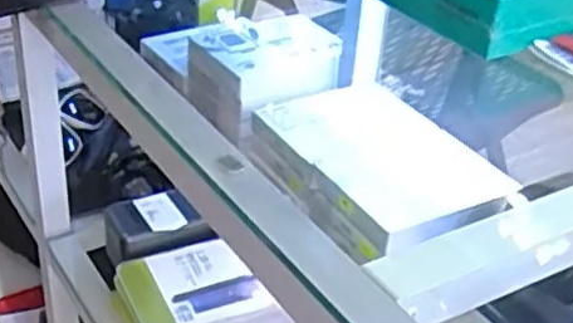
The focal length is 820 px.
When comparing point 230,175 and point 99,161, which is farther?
point 99,161

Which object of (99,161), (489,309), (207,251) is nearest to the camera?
(489,309)

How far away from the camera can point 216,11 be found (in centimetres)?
109.6

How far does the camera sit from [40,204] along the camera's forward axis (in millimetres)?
731

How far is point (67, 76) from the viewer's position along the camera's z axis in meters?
0.962

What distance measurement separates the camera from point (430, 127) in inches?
32.39

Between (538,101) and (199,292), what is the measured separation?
2.430 ft

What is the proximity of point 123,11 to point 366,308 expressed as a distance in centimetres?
78.3

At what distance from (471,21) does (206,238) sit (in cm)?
29.7

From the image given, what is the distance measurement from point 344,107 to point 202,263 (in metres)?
0.239

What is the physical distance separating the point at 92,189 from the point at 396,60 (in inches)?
29.01

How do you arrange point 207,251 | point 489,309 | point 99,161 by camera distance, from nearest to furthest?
point 489,309, point 207,251, point 99,161

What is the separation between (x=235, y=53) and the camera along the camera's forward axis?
86.0 centimetres

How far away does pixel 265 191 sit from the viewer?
0.382m

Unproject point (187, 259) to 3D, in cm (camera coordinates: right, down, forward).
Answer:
(-8.2, 8.2, 68.1)

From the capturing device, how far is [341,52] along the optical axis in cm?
87.4

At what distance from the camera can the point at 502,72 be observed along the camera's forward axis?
1218 mm

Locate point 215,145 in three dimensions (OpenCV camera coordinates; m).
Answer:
(-0.036, -0.008, 0.419)

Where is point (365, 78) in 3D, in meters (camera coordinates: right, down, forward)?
(0.082, -0.087, 0.870)

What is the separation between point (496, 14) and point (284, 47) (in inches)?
15.40

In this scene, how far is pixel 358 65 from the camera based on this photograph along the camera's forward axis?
34.30 inches

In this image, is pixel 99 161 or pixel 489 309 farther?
pixel 99 161
